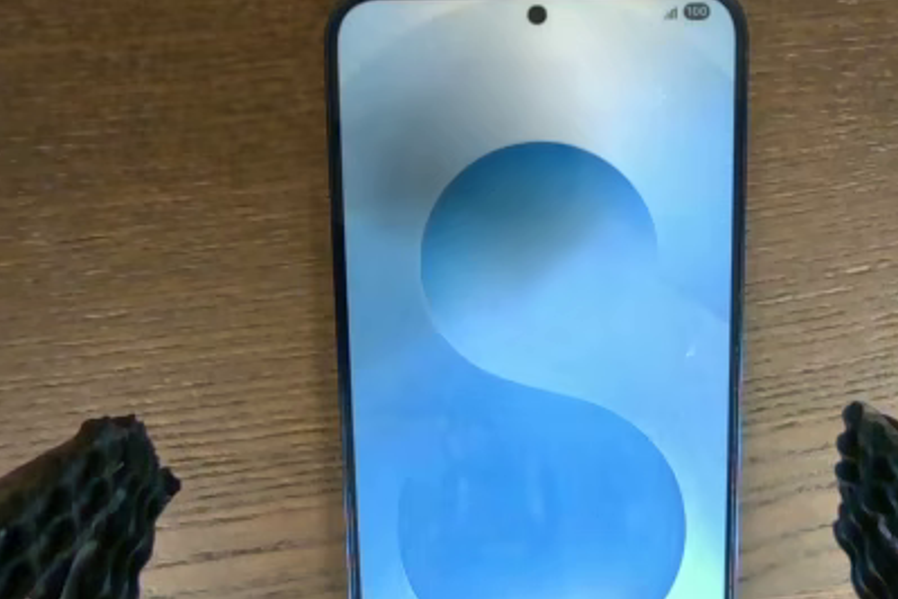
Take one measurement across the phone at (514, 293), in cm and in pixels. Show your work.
Real span ≈ 7.6 cm
Opposite edges: (336, 293), (739, 293)
Span in pixels = 739 − 336 = 403 px
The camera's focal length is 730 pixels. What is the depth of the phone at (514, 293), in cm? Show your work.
Depth = focal length × real span ÷ span in pixels = 730 × 7.6 ÷ 403 = 13.8 cm
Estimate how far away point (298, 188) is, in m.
0.142
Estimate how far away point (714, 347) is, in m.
0.139
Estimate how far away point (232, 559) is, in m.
0.149
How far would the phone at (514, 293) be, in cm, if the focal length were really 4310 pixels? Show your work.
Depth = focal length × real span ÷ span in pixels = 4310 × 7.6 ÷ 403 = 81.3 cm
